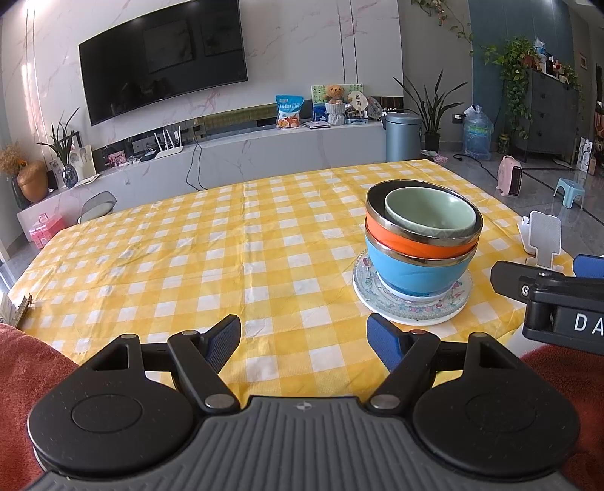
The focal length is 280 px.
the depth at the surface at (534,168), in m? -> 1.88
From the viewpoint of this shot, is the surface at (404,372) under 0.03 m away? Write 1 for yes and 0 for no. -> 0
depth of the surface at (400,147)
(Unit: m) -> 1.68
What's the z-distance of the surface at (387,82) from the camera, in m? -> 1.81
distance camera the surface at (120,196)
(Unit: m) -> 1.69
